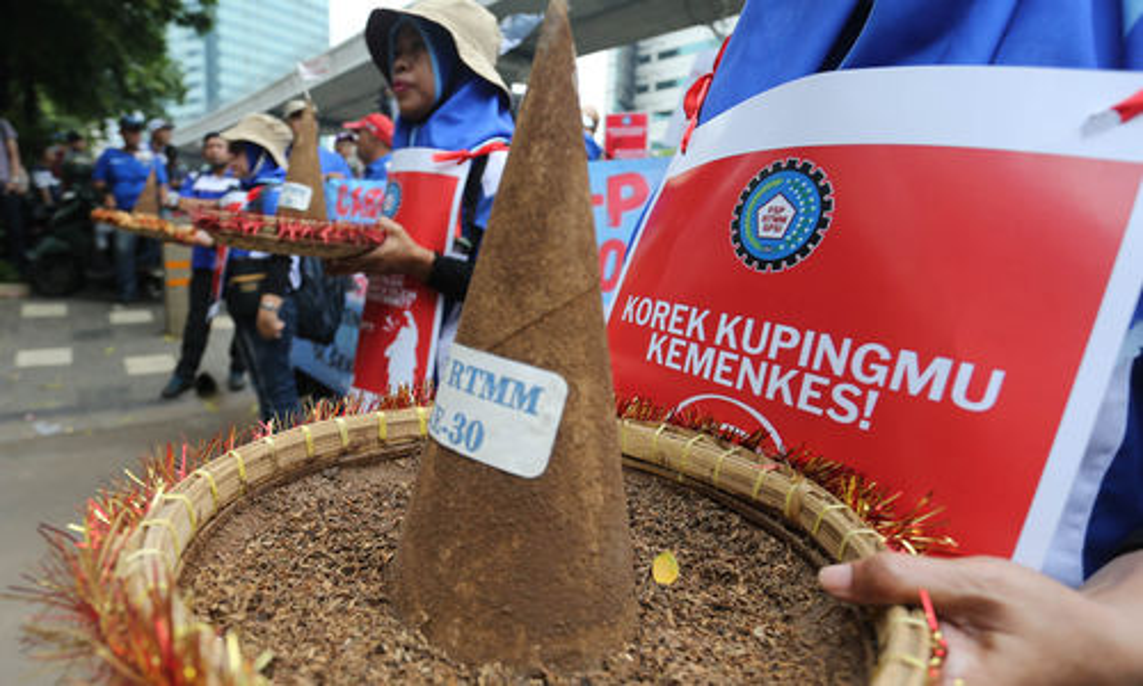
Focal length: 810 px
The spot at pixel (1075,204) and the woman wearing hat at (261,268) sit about 3.2 meters from each other.
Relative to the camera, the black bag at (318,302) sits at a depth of 3.4 meters.
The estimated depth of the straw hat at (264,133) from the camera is 3.9 meters.
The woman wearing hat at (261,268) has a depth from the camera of 3.6 meters.
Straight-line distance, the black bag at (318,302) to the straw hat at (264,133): 1.1 meters.
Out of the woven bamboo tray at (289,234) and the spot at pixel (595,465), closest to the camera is the spot at pixel (595,465).
